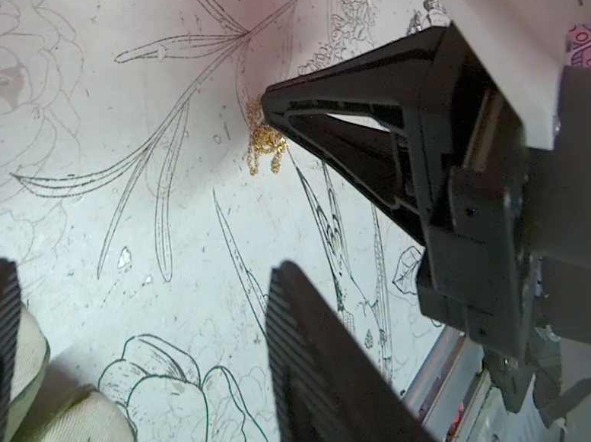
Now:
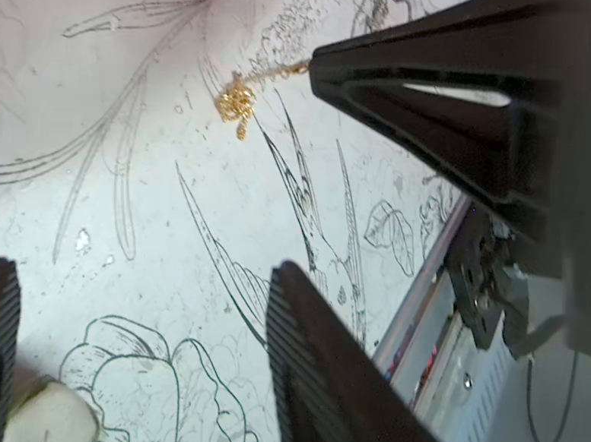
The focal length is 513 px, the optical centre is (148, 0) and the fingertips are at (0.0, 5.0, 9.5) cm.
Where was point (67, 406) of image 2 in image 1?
[108, 416]
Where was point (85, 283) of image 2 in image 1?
[125, 300]
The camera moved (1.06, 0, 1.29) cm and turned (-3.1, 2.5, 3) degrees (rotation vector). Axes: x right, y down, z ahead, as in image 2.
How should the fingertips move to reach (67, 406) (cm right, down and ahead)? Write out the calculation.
Match in image 1: (108, 416)
Lens distortion: small
Without the rotation = (108, 416) rotated by (3.1, -2.5, -3) degrees = (108, 375)
Shift in x = 108 − 67 = 41 px
Pixels from centre = 108 − 148 = -40 px
Depth = (focal length × move right − pixels from centre × move ahead) ÷ shift = (513 × 1.06 − (-40) × 1.29) ÷ 41 = (543.78 − (-51.6)) ÷ 41 = 595.38 ÷ 41 = 14.5 cm
Right of the camera ≈ -2.3 cm
Down from the camera ≈ 10.8 cm
From the fingertips = (right, down, depth) − fingertips = (-2.3, 10.8, 14.5) − (0.0, 5.0, 9.5) = (-2.3, 5.8, 5.0) cm
Between the fingers? no
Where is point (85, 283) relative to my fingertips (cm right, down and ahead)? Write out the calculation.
Match in image 1: (125, 300)
Lens distortion: small
Without the rotation = (125, 300) rotated by (3.1, -2.5, -3) degrees = (118, 266)
Shift in x = 118 − 85 = 33 px
Pixels from centre = 118 − 148 = -30 px
Depth = (focal length × move right − pixels from centre × move ahead) ÷ shift = (513 × 1.06 − (-30) × 1.29) ÷ 33 = (543.78 − (-38.7)) ÷ 33 = 582.48 ÷ 33 = 17.7 cm
Right of the camera ≈ -2.2 cm
Down from the camera ≈ 9.2 cm
From the fingertips = (right, down, depth) − fingertips = (-2.2, 9.2, 17.7) − (0.0, 5.0, 9.5) = (-2.2, 4.2, 8.2) cm
Between the fingers? no
